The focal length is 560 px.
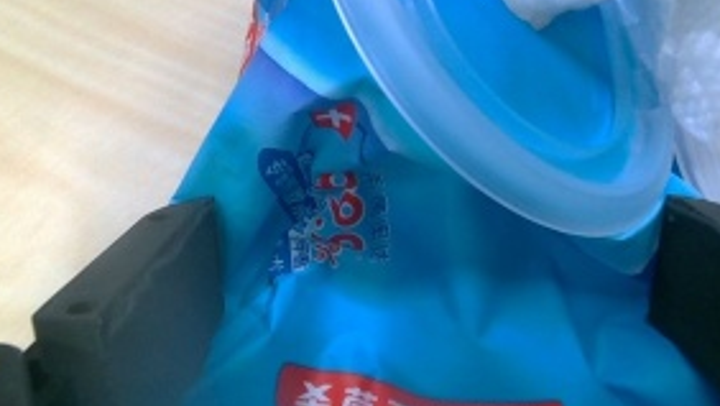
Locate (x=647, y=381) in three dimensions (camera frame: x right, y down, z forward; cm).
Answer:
(4.4, 2.7, 8.2)

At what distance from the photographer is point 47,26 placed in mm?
189

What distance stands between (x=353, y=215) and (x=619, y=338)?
1.87 inches

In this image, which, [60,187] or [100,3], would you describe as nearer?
[60,187]

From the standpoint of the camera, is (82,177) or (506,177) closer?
(506,177)

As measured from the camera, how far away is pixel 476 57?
84mm

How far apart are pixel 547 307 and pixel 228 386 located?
0.052m

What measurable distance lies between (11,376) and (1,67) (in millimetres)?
154

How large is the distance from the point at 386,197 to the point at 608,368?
0.143ft

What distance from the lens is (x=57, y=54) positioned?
0.182 meters

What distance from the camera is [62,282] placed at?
14.1 centimetres

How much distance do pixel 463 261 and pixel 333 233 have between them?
21 millimetres

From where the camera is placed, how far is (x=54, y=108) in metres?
0.170

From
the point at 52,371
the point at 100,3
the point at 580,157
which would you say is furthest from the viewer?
the point at 100,3

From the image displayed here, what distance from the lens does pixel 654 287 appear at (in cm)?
9.1

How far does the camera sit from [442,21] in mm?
83

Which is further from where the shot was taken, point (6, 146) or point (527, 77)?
point (6, 146)

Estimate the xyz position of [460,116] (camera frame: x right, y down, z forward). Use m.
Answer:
(0.014, -0.012, 0.078)

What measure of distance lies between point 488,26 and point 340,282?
46 mm

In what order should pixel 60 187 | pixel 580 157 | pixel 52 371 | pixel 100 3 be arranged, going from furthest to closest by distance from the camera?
pixel 100 3 > pixel 60 187 > pixel 580 157 > pixel 52 371

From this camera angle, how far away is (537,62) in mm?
86

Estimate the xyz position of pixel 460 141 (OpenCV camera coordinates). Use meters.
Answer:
(0.014, -0.009, 0.078)

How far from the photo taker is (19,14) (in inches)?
7.55
